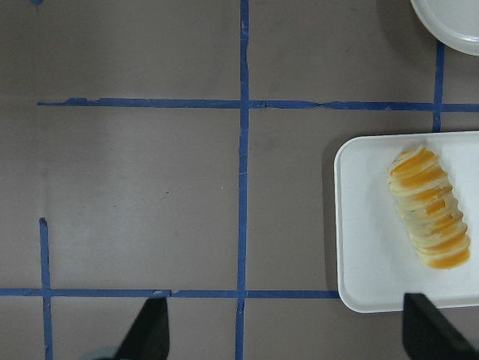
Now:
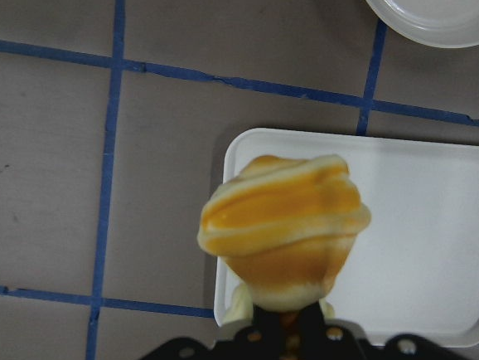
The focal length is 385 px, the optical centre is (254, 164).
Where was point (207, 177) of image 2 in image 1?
[320, 181]
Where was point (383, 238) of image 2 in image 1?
[468, 214]
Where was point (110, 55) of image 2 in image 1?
[239, 98]
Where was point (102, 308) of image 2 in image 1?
[246, 299]
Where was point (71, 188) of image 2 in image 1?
[217, 204]
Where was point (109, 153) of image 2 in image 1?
[243, 173]
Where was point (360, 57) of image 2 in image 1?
[428, 73]
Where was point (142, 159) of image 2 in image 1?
[269, 174]
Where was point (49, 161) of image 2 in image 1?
[199, 184]
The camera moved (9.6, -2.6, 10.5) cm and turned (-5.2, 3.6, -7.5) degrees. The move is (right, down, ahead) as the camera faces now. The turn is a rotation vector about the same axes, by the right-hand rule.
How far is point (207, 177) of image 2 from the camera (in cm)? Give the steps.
Same point in image 1: (320, 181)
Lens distortion: small
Without the rotation = (320, 181) rotated by (5.2, -3.6, 7.5) degrees = (295, 153)
Disparity in x = 295 − 207 = 88 px
Pixels from centre = 295 − 254 = 41 px
Depth = (focal length × move right − pixels from centre × move ahead) ÷ disparity = (385 × 9.6 − 41 × 10.5) ÷ 88 = (3696 − 430.5) ÷ 88 = 3265.5 ÷ 88 = 37.1 cm
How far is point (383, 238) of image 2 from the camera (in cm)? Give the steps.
Same point in image 1: (468, 214)
Lens distortion: small
Without the rotation = (468, 214) rotated by (5.2, -3.6, 7.5) degrees = (430, 203)
Disparity in x = 430 − 383 = 47 px
Pixels from centre = 430 − 254 = 176 px
Depth = (focal length × move right − pixels from centre × move ahead) ÷ disparity = (385 × 9.6 − 176 × 10.5) ÷ 47 = (3696 − 1848) ÷ 47 = 1848 ÷ 47 = 39.3 cm
